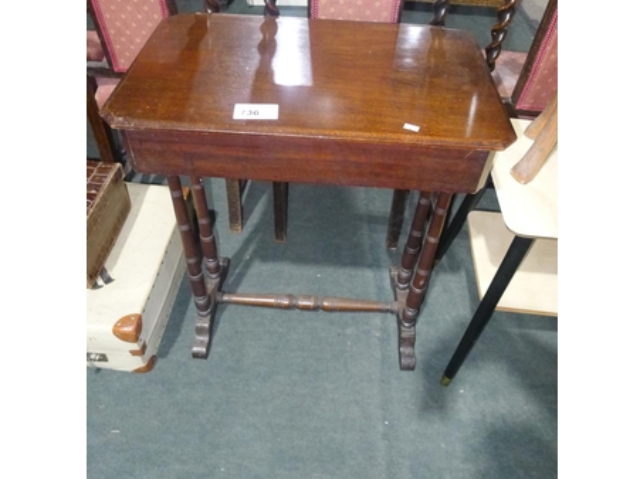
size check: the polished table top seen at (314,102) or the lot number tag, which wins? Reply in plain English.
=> When sizing up the polished table top seen at (314,102) and the lot number tag, the larger one is the polished table top.
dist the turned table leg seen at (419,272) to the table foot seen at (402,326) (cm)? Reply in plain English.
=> The segment joining the turned table leg seen at (419,272) and the table foot seen at (402,326) has a length of 17.3 cm.
